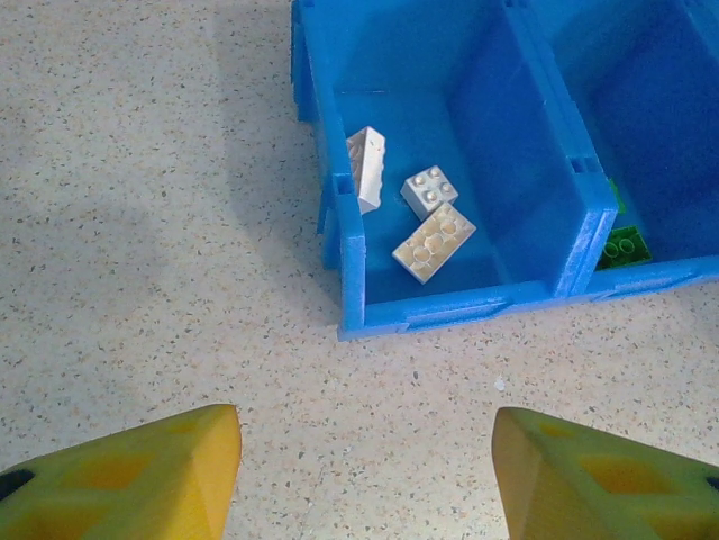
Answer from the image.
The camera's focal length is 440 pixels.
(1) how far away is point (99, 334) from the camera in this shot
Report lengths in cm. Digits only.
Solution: 29.1
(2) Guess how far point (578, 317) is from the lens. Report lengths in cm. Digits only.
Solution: 34.9
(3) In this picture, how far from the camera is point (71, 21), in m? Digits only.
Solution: 0.379
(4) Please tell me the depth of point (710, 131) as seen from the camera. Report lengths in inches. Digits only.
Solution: 12.8
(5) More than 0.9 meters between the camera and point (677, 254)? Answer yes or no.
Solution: No.
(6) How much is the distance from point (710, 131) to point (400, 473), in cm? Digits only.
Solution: 33.7
